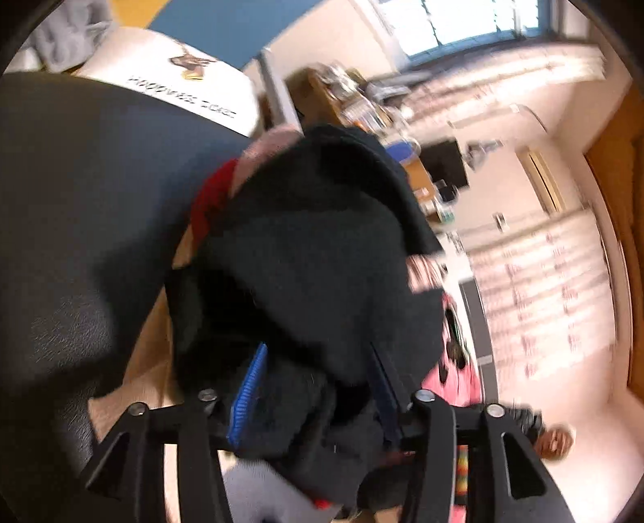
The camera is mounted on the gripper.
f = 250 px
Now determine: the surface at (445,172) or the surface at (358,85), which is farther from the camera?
surface at (445,172)
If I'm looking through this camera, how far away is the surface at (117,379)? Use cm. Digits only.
12.9
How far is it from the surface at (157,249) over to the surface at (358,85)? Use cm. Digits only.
142.6
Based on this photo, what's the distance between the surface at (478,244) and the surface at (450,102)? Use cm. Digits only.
181.7
